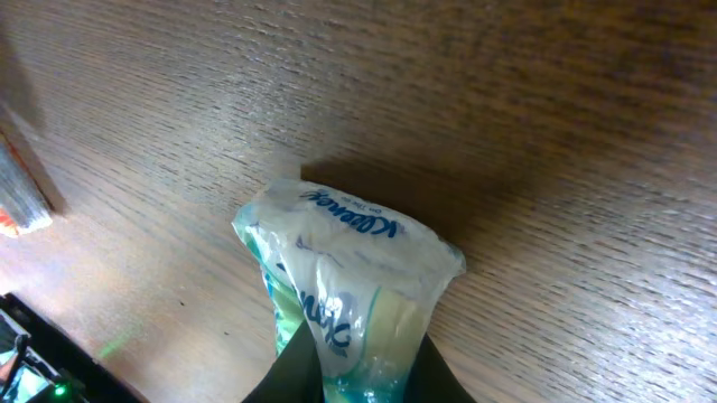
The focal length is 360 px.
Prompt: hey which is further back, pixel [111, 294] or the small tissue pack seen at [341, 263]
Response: pixel [111, 294]

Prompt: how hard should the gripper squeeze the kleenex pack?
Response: gently, it's soft and crushes easily

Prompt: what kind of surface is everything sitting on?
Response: brown wood-grain surface

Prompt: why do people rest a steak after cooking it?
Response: Resting lets the juices settle back into the meat so fewer run out when it's cut.

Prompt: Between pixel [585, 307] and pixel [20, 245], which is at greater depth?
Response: pixel [20, 245]

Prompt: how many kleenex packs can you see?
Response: There's one Kleenex pack.

